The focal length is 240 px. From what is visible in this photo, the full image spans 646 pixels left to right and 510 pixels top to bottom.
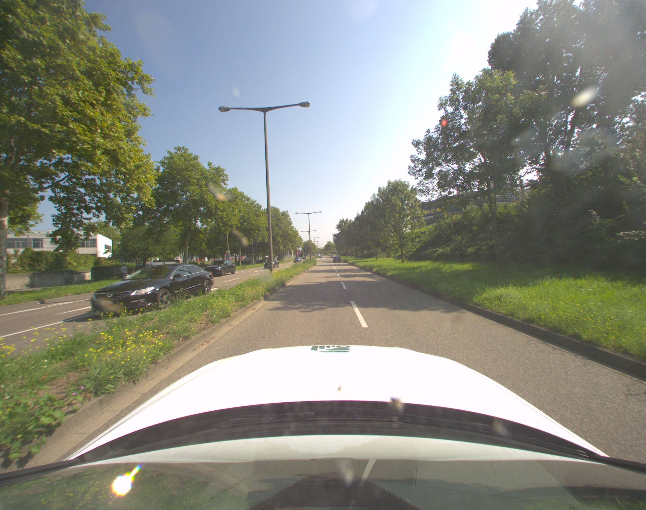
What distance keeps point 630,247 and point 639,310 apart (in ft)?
18.3

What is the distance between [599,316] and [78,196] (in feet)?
79.7

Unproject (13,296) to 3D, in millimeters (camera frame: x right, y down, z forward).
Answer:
(-15242, 2040, 11720)

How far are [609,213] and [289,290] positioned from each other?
13.9 metres

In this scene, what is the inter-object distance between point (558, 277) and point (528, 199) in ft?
28.9

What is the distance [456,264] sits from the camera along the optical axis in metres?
17.5

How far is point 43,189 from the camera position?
1432 centimetres

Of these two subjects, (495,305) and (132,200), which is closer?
(495,305)

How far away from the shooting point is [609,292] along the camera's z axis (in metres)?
5.39

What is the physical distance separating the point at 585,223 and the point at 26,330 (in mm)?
19607

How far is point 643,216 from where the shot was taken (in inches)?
331

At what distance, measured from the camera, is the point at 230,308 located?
5.68 m

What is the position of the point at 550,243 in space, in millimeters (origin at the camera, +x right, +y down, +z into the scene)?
(12007, -530, 13001)

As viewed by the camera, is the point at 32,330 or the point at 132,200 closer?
the point at 32,330

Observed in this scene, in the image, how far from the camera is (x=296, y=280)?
51.6 feet

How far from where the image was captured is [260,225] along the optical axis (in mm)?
39133

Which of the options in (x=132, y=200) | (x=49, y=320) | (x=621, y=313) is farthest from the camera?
(x=132, y=200)

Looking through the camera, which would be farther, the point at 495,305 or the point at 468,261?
the point at 468,261

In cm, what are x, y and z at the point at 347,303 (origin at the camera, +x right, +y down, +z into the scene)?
(61, 154, 750)

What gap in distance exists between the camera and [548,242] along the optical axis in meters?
12.7

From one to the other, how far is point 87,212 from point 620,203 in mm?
28440

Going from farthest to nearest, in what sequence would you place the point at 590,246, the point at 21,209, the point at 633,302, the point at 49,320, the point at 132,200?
the point at 132,200 → the point at 21,209 → the point at 590,246 → the point at 49,320 → the point at 633,302

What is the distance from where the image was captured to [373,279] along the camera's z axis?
14690 millimetres
